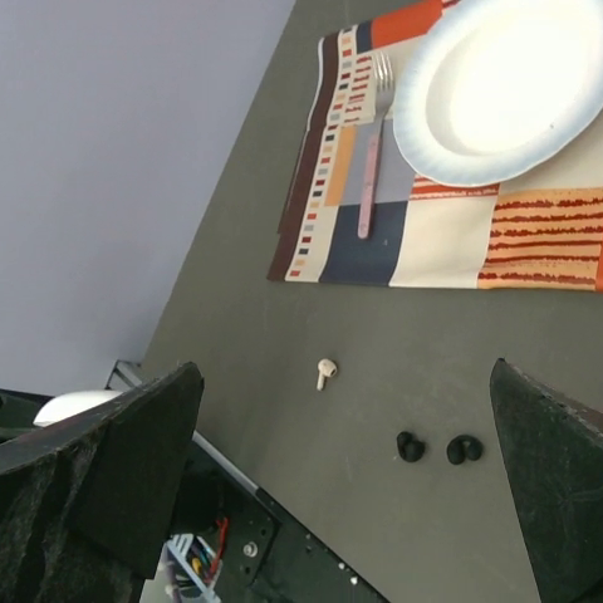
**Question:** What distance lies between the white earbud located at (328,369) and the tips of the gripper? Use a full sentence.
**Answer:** Measured at the fingertips, my distance to the white earbud located at (328,369) is 338 millimetres.

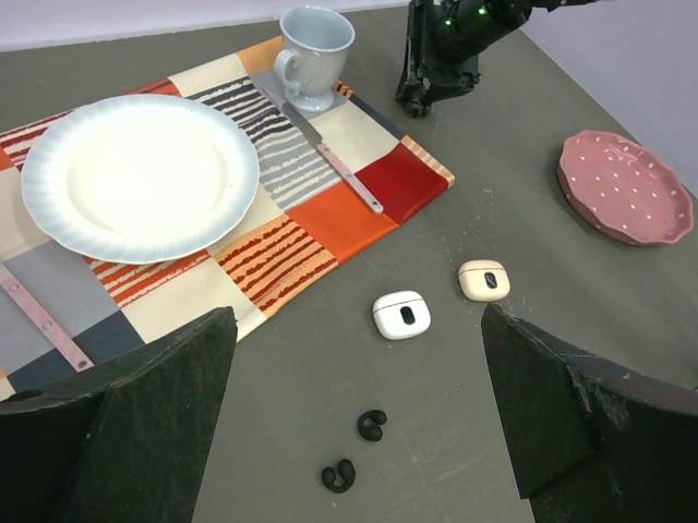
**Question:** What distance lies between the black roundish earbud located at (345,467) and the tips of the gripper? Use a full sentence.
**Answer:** Measured at the fingertips, my distance to the black roundish earbud located at (345,467) is 236 millimetres.

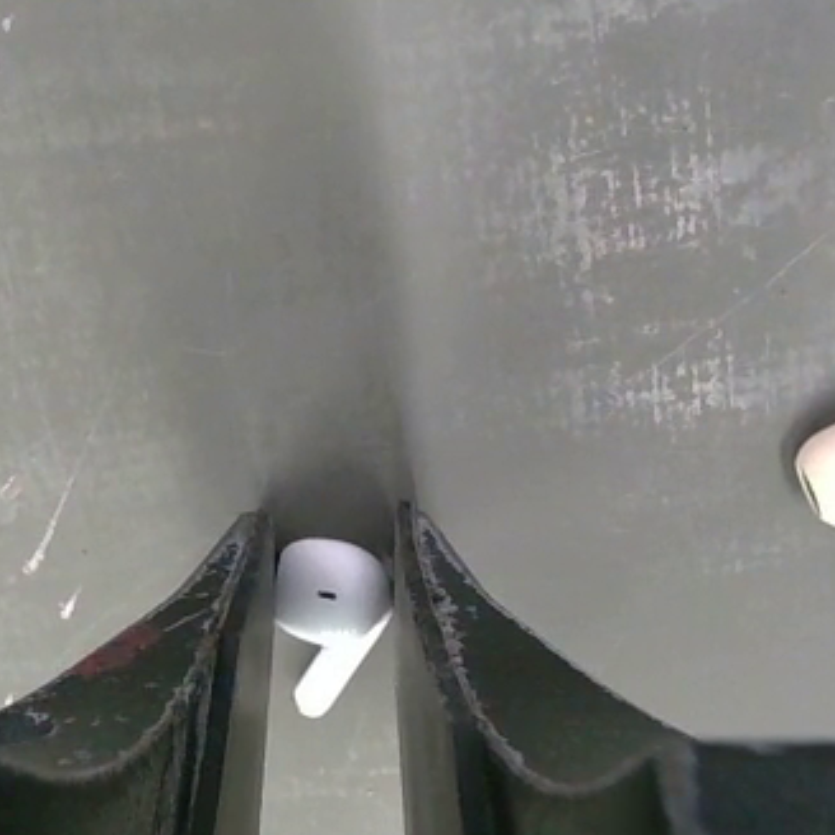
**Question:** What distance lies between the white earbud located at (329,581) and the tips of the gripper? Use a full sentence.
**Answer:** Measured at the fingertips, my distance to the white earbud located at (329,581) is 7 millimetres.

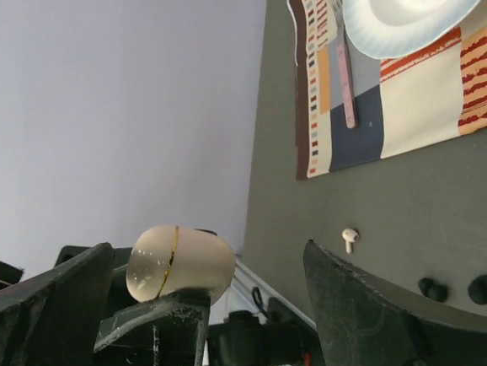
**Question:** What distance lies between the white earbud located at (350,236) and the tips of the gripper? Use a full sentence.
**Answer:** Measured at the fingertips, my distance to the white earbud located at (350,236) is 311 millimetres.

